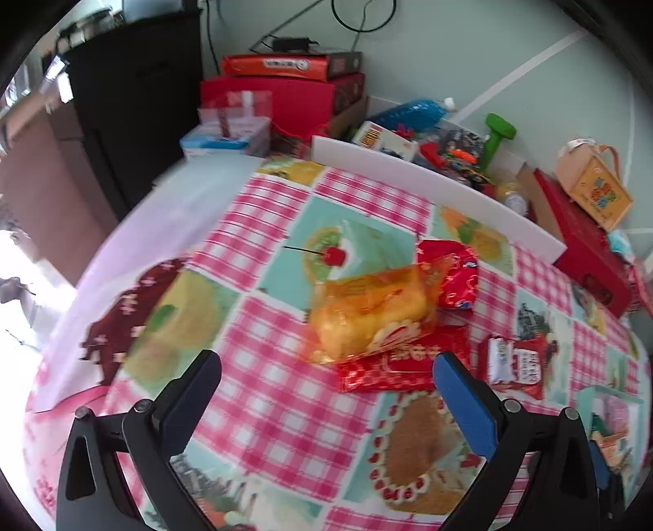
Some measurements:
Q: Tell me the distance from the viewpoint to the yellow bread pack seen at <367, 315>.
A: approximately 14.8 cm
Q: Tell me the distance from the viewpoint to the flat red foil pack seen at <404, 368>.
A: approximately 17.2 cm
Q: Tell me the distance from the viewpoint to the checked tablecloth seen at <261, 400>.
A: approximately 16.0 cm
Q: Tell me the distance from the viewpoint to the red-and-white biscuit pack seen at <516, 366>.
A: approximately 16.1 cm
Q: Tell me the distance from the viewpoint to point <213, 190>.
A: approximately 26.7 cm
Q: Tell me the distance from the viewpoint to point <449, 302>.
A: approximately 16.8 cm
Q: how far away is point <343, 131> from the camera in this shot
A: approximately 39.5 cm
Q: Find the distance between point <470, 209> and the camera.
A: approximately 28.0 cm
